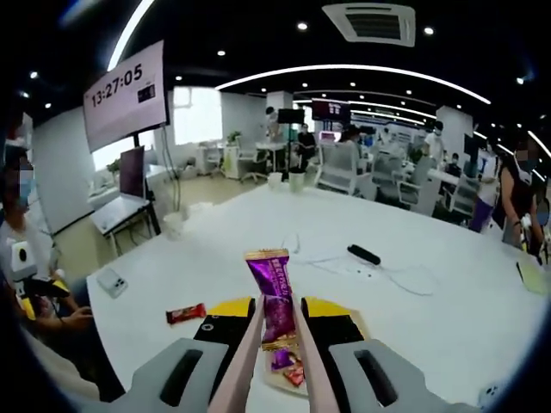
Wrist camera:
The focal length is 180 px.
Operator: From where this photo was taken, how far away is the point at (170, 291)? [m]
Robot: 0.38 m
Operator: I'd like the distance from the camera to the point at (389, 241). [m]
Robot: 0.57 m
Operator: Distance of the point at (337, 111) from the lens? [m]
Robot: 2.35 m
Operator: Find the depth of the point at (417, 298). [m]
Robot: 0.33 m
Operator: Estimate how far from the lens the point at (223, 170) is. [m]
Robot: 4.13 m
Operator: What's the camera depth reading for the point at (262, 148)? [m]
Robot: 3.60 m
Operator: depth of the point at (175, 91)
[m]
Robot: 3.52 m
